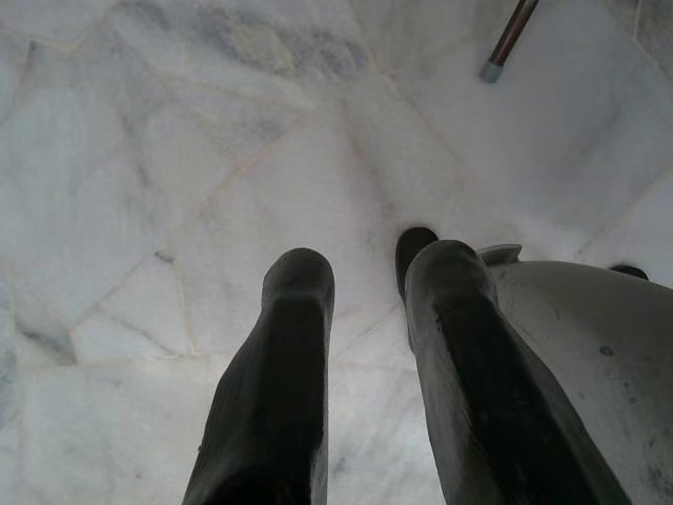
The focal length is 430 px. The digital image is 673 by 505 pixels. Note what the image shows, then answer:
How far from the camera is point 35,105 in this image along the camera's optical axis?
63.4 cm

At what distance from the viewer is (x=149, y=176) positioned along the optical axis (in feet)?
2.025

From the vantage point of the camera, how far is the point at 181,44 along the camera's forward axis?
606mm

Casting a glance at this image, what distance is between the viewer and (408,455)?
0.623m

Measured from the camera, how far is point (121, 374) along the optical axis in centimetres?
64.5

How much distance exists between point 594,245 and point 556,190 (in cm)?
9.2

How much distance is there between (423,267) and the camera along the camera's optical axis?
93mm

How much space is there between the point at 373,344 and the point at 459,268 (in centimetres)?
54.4

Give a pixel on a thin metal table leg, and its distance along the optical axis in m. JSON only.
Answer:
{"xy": [508, 42], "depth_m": 0.542}

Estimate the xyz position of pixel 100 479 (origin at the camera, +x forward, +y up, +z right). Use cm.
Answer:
(66.2, -35.3, -37.1)

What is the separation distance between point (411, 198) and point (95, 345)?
51.8cm

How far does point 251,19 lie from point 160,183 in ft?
0.871

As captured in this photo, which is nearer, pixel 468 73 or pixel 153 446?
pixel 468 73

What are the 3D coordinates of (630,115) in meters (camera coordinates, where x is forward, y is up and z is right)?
(0.573, 0.183, 0.391)

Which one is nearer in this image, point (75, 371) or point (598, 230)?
point (598, 230)

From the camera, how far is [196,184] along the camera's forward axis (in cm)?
61.3

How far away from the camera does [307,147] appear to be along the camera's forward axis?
60.0cm
